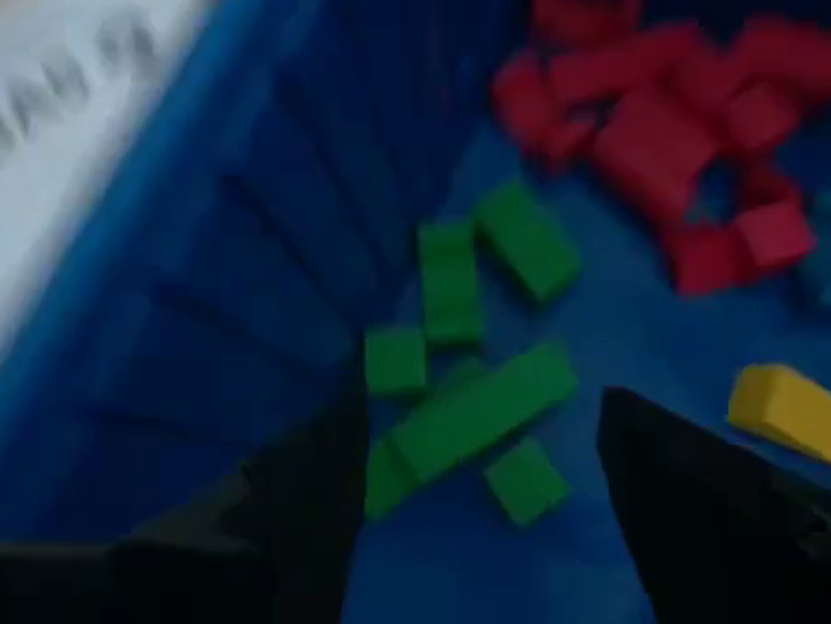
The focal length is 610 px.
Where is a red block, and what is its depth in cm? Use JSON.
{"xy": [772, 226], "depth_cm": 29.6}
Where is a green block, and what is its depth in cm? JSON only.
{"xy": [523, 230], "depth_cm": 31.8}
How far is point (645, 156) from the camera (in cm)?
31.7
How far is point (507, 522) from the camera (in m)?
0.298
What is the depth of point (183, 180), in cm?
15.4
